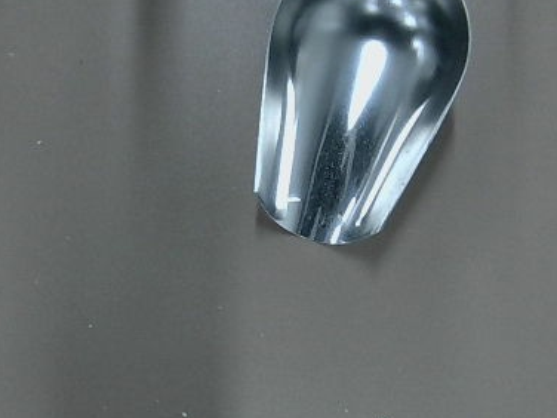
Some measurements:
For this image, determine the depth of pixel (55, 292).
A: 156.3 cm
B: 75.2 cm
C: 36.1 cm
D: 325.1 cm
C
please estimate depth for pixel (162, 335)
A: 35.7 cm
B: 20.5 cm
A
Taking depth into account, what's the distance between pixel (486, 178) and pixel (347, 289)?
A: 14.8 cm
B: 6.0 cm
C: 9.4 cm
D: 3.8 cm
C
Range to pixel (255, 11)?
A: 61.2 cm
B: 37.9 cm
B
